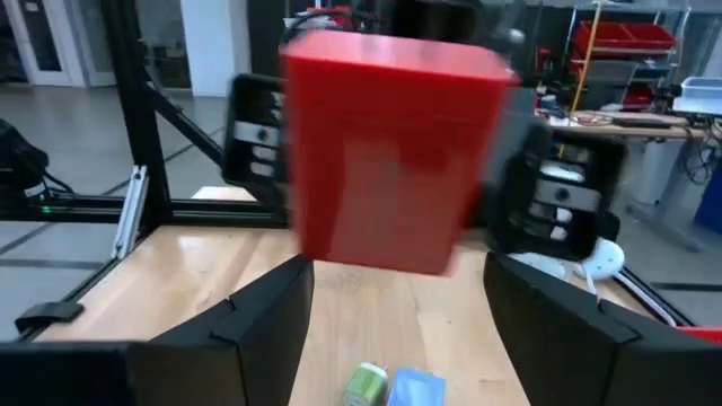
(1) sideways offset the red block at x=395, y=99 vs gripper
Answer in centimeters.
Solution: Around 0.4 centimeters to the left.
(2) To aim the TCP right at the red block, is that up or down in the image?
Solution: Should be up.
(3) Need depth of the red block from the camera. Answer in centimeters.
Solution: That's 7.5 centimeters.
